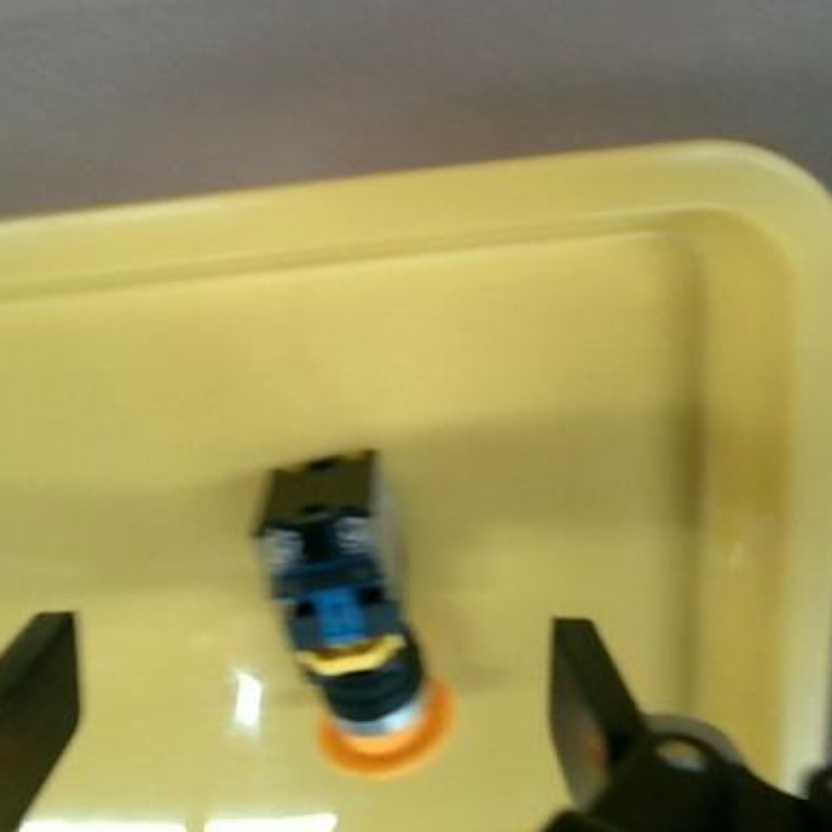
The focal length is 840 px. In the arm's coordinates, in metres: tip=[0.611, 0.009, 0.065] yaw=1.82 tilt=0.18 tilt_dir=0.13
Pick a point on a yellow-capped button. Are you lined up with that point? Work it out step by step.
Yellow-capped button: at (343, 616)
Where the gripper would land: (334, 559)
Error right in the picture ≈ 0.002 m
Error up in the picture ≈ -0.015 m
Picture right, in the arm's axes = (cos(yaw), sin(yaw)) = (cos(1.82), sin(1.82)) = (-0.247, 0.969)
Picture up, in the arm's axes = (-sin(yaw), cos(yaw)) = (-0.969, -0.247)
Move = error right × picture right + error up × picture up = 0.002 × (-0.247, 0.969) + (-0.015) × (-0.969, -0.247) = (0.014, 0.006) m
Target = tip + move = (0.611, 0.009) + (0.014, 0.006) = (0.625, 0.015) m
Distance to move = √(0.014² + 0.006²) = 0.015 m
Lined up (within 0.02 m)? 0.015 < 0.02, so yes
